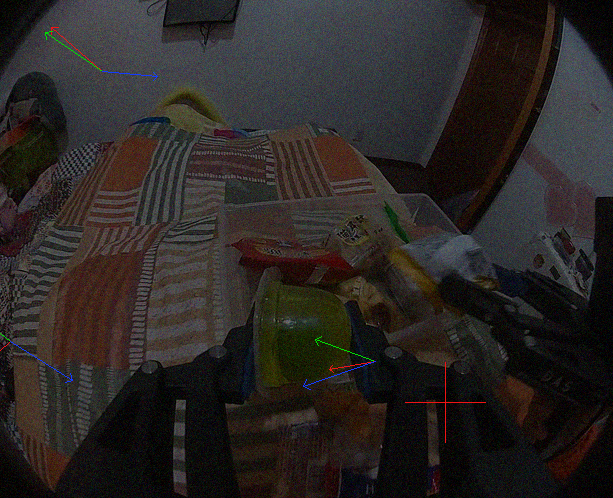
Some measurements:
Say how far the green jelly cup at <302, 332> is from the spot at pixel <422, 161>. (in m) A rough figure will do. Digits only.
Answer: 2.47
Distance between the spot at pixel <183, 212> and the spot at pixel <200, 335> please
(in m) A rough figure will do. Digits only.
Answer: 0.28
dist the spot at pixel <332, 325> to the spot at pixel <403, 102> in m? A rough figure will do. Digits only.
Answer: 2.01
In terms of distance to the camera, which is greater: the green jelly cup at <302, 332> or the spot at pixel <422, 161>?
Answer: spot at pixel <422, 161>
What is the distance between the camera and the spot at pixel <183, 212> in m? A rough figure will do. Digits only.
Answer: 0.39
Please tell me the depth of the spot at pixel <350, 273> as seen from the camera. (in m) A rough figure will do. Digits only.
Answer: 0.17
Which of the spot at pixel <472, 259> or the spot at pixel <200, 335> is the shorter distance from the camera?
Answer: spot at pixel <472, 259>
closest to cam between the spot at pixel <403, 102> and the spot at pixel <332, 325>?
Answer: spot at pixel <332, 325>
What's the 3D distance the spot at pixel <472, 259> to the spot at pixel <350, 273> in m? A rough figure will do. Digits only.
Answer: 0.09
